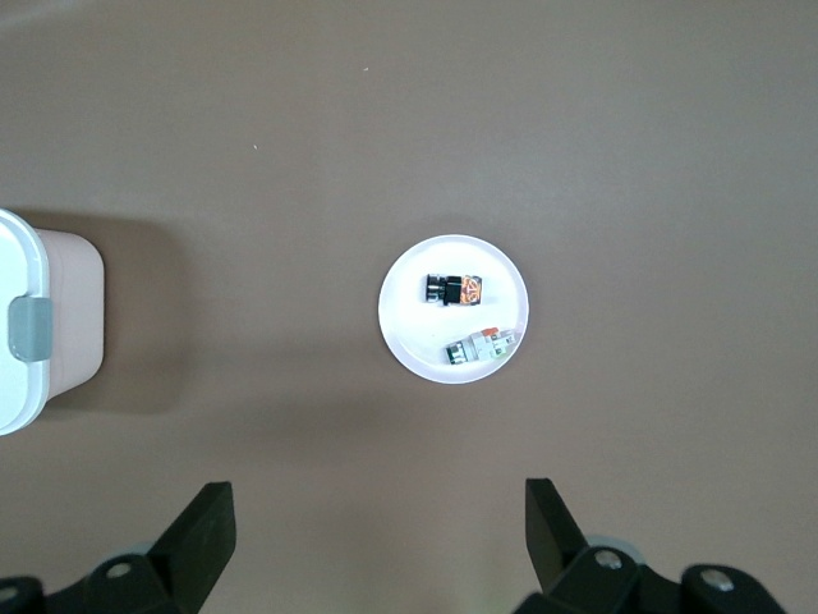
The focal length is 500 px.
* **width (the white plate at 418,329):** 18.6 cm
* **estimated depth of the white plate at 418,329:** 62.9 cm
